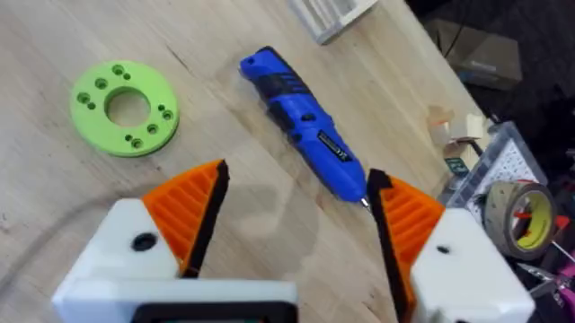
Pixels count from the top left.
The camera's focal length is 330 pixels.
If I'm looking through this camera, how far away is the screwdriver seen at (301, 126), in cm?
35.2cm

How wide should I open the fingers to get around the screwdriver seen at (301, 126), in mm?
48mm

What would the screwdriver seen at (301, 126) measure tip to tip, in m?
0.201m

